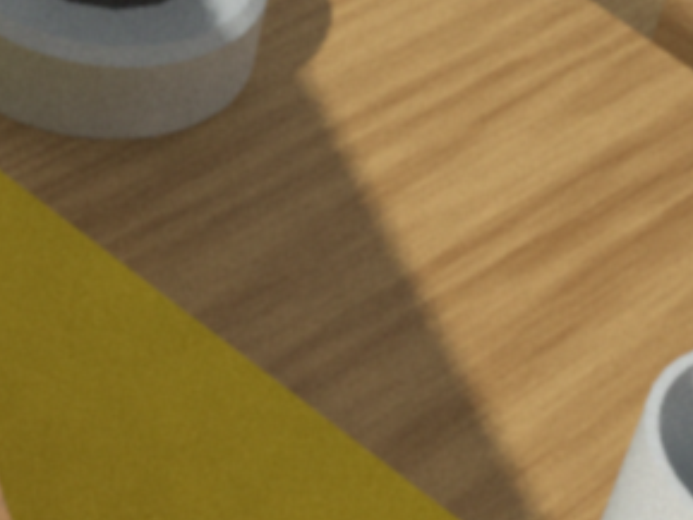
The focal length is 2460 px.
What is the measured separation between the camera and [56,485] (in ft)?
2.024

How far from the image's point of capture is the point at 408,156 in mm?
740

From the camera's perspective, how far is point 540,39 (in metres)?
0.797

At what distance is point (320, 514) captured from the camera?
0.627 m

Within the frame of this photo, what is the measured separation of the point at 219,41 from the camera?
0.711m
